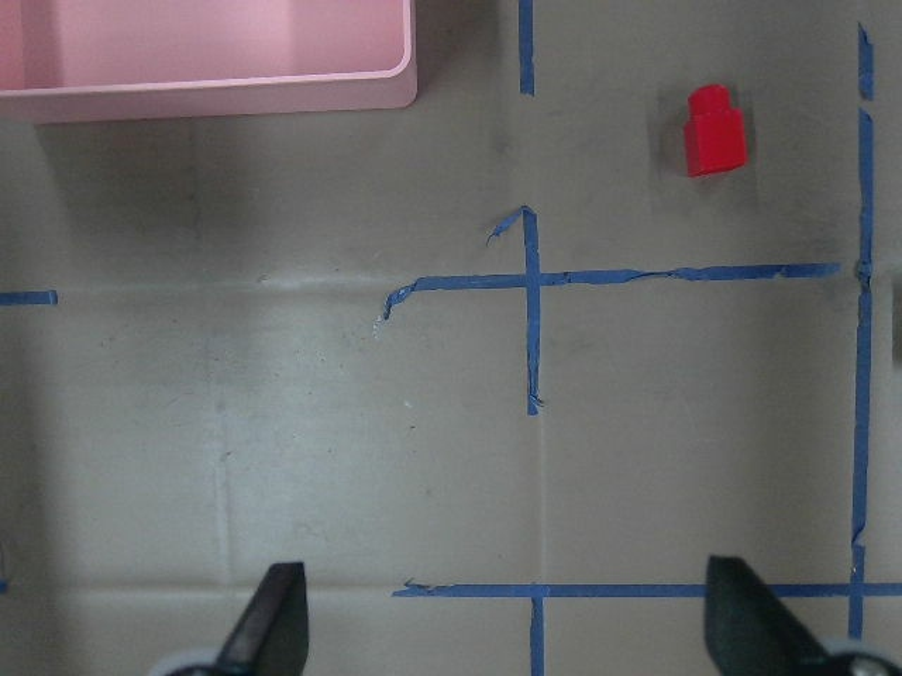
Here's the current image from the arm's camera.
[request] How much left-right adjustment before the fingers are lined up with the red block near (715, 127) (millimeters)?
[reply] My estimate is 163 millimeters to the right.
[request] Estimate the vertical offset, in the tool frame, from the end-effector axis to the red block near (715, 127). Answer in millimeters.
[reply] The gripper should go 167 millimeters up.
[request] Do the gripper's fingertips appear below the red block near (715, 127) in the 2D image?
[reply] Yes.
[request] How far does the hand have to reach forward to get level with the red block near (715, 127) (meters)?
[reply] Roughly 0.301 meters.
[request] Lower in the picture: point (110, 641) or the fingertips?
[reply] Point (110, 641) is lower in the picture.
